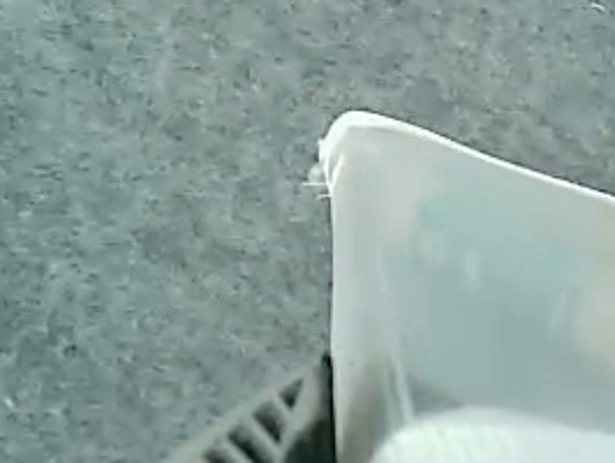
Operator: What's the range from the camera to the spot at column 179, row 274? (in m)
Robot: 0.279 m
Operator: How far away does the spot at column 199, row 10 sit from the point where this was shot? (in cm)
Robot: 32.0 cm
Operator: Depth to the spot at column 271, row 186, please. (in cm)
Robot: 29.8 cm
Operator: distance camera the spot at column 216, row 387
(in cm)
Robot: 26.7 cm
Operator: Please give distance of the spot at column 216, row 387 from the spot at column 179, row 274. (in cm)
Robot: 3.2 cm
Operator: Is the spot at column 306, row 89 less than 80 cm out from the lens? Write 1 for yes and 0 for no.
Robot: 1
